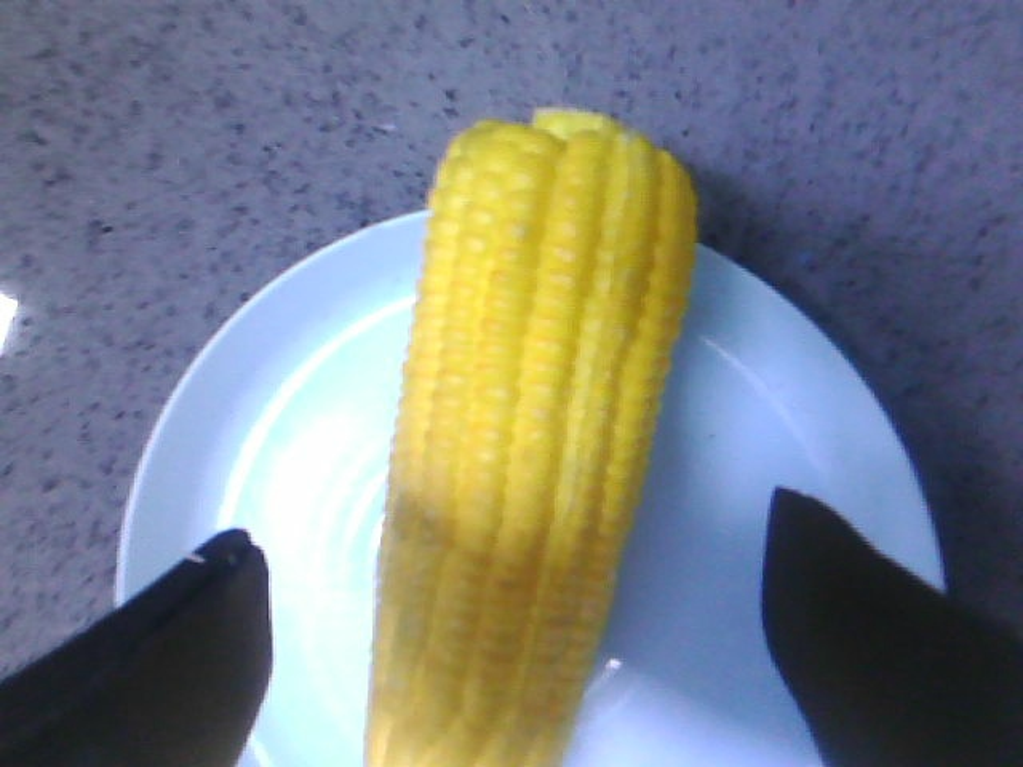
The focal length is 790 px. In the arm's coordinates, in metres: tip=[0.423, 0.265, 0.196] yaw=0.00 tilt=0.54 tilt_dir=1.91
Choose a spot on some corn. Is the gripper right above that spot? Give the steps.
Corn: at (563, 232)
Spot straight below the gripper: (552, 563)
Gap right in the image ≈ 0.006 m
Gap up in the image ≈ 0.057 m
Image right, in the arm's axes = (cos(yaw), sin(yaw)) = (cos(0.00), sin(0.00)) = (1.000, 0.000)
Image up, in the arm's axes = (-sin(yaw), cos(yaw)) = (0.000, 1.000)
Move = gap right × image right + gap up × image up = 0.006 × (1.000, 0.000) + 0.057 × (0.000, 1.000) = (0.006, 0.057) m
New position = tip + move = (0.423, 0.265) + (0.006, 0.057) = (0.429, 0.322) m
Length of the move = √(0.006² + 0.057²) = 0.057 m
Lined up (within 0.02 m)? 0.057 ≥ 0.02, so no
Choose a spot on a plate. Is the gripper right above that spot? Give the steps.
Plate: at (267, 443)
Spot straight below the gripper: (552, 563)
Gap right in the image ≈ -0.077 m
Gap up in the image ≈ 0.025 m
Image right, in the arm's axes = (cos(yaw), sin(yaw)) = (cos(0.00), sin(0.00)) = (1.000, 0.000)
Image up, in the arm's axes = (-sin(yaw), cos(yaw)) = (0.000, 1.000)
Move = gap right × image right + gap up × image up = -0.077 × (1.000, 0.000) + 0.025 × (0.000, 1.000) = (-0.077, 0.025) m
New position = tip + move = (0.423, 0.265) + (-0.077, 0.025) = (0.346, 0.290) m
Length of the move = √((-0.077)² + 0.025²) = 0.081 m
Lined up (within 0.02 m)? 0.081 ≥ 0.02, so no
